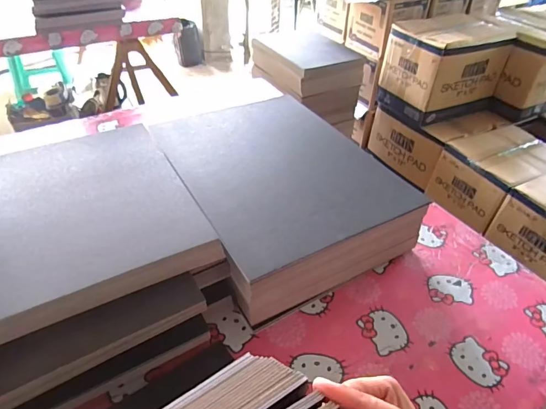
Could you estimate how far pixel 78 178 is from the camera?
0.67 meters

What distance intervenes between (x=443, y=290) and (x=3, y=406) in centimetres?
70.6

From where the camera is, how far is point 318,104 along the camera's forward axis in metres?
1.96

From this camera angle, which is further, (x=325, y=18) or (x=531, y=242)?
(x=325, y=18)

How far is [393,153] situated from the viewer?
205.9cm

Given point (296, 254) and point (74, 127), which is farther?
point (74, 127)

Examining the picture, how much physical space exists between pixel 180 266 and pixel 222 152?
1.121 ft

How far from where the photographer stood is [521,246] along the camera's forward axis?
60.27 inches

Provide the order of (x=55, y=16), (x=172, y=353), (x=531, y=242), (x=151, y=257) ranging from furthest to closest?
(x=55, y=16) → (x=531, y=242) → (x=172, y=353) → (x=151, y=257)

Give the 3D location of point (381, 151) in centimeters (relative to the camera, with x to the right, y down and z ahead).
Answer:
(59.1, -28.7, 213.3)

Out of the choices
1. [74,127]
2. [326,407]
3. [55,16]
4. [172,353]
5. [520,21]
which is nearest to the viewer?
[326,407]

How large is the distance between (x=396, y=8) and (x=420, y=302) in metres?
1.70

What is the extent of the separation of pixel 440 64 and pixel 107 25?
5.039ft

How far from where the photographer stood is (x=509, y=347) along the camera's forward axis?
660 mm

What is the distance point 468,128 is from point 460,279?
1.35 meters

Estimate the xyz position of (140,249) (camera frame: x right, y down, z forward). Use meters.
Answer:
(-0.190, 0.065, 0.563)

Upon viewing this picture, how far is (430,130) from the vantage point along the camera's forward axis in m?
1.82

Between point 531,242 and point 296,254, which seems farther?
point 531,242

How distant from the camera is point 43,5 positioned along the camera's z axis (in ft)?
5.45

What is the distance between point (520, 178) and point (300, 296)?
4.281 feet

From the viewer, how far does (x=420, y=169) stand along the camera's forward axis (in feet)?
6.28

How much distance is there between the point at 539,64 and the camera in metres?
1.74

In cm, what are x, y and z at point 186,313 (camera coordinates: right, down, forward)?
(-12.3, 15.4, 55.5)
